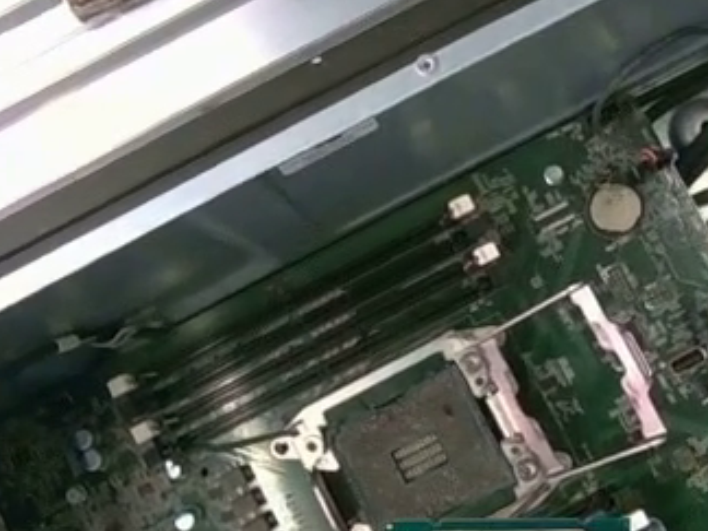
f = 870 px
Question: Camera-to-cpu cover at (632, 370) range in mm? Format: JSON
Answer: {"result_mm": 281}

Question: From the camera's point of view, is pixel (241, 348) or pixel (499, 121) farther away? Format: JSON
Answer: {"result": "pixel (241, 348)"}

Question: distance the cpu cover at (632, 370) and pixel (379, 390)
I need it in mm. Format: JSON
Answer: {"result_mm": 103}

